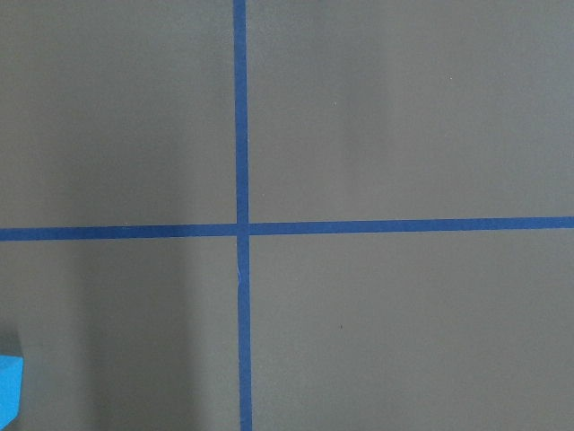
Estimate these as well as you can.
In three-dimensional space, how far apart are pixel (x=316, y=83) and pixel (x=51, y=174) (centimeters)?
22.8 cm
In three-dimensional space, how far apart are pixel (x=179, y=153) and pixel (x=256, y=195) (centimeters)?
7.1 cm
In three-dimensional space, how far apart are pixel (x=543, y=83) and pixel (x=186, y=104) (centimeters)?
31.0 cm
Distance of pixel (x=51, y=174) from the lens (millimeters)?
333 mm
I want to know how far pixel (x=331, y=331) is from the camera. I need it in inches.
13.9 in
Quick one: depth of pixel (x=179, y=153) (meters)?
0.340 m
